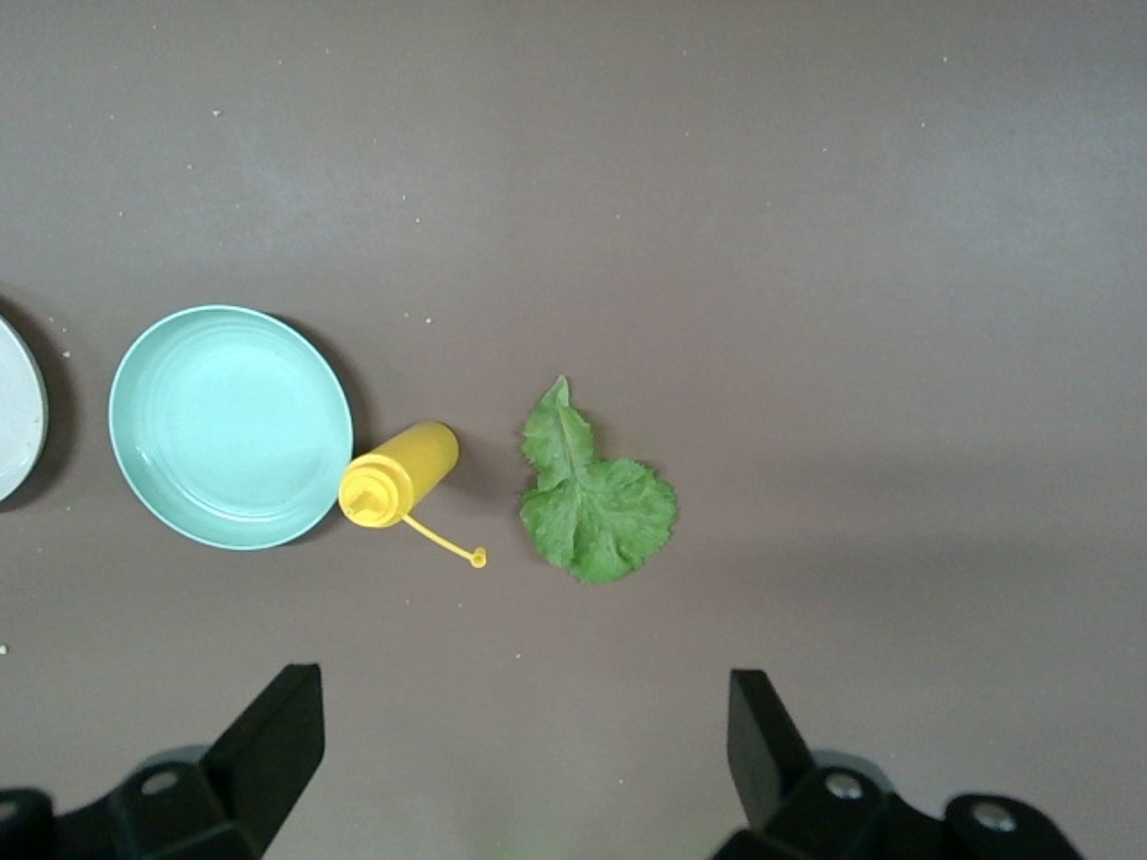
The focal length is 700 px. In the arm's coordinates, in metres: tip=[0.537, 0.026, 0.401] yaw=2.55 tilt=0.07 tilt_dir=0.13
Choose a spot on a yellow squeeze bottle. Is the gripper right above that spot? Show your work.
Yellow squeeze bottle: pixel (388, 479)
Going straight down, the gripper lands at: (585, 428)
Error right in the picture ≈ -0.115 m
Error up in the picture ≈ -0.008 m
Picture right, in the arm's axes = (cos(yaw), sin(yaw)) = (cos(2.55), sin(2.55)) = (-0.830, 0.558)
Picture up, in the arm's axes = (-sin(yaw), cos(yaw)) = (-0.558, -0.830)
Move = error right · picture right + error up · picture up = -0.115 · (-0.830, 0.558) + (-0.008) · (-0.558, -0.830) = (0.100, -0.058) m
Target = tip + move = (0.537, 0.026) + (0.100, -0.058) = (0.637, -0.032) m
Length of the move = √(0.100² + (-0.058)²) = 0.116 m
Lined up (within 0.02 m)? 0.116 ≥ 0.02, so no
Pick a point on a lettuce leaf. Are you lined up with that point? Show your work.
Lettuce leaf: pixel (595, 515)
Going straight down, the gripper lands at: (585, 428)
Error right in the picture ≈ 0.007 m
Error up in the picture ≈ -0.072 m
Picture right, in the arm's axes = (cos(yaw), sin(yaw)) = (cos(2.55), sin(2.55)) = (-0.830, 0.558)
Picture up, in the arm's axes = (-sin(yaw), cos(yaw)) = (-0.558, -0.830)
Move = error right · picture right + error up · picture up = 0.007 · (-0.830, 0.558) + (-0.072) · (-0.558, -0.830) = (0.034, 0.064) m
Target = tip + move = (0.537, 0.026) + (0.034, 0.064) = (0.571, 0.090) m
Length of the move = √(0.034² + 0.064²) = 0.072 m
Lined up (within 0.02 m)? 0.072 ≥ 0.02, so no
